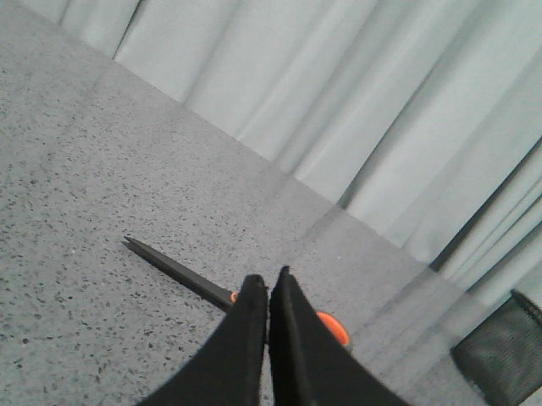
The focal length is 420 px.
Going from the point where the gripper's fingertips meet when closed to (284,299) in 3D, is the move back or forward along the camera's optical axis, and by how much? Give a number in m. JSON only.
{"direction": "back", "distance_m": 0.019}

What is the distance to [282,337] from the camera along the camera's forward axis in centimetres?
9.1

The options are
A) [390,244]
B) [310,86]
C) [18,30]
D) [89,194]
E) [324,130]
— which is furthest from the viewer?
[390,244]

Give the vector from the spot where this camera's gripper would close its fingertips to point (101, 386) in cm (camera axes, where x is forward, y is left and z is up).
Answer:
(5.8, 7.0, -5.0)

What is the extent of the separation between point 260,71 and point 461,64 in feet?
0.976

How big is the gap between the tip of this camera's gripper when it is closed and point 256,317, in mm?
29

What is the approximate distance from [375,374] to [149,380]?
20.2 centimetres

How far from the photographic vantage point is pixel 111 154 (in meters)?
0.340

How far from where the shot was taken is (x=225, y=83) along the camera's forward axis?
59.4cm

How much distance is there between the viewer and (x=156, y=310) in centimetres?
22.9

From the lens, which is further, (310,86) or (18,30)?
(310,86)

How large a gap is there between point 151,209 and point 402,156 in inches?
18.20

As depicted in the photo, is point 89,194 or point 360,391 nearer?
point 360,391

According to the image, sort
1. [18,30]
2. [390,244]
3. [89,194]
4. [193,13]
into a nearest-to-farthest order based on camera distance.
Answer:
[89,194] → [18,30] → [193,13] → [390,244]

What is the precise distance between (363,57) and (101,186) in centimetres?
43.4

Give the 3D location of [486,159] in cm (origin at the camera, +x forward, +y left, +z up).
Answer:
(71.5, -36.5, 4.6)

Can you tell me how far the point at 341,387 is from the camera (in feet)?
0.215

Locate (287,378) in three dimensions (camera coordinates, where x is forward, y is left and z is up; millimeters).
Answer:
(81, -3, -37)

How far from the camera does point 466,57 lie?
2.018 ft

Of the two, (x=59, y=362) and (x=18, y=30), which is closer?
(x=59, y=362)

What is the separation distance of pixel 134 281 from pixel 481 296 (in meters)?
0.797

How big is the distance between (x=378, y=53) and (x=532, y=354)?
40.7cm

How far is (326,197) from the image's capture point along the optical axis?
681mm

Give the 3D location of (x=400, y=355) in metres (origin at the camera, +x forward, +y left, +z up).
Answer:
(0.384, -0.117, -0.155)

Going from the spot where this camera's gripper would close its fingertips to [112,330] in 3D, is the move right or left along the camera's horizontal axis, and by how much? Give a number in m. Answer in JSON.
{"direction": "left", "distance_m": 0.076}

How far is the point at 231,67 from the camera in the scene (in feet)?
1.927

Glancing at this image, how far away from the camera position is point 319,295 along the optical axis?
376 mm
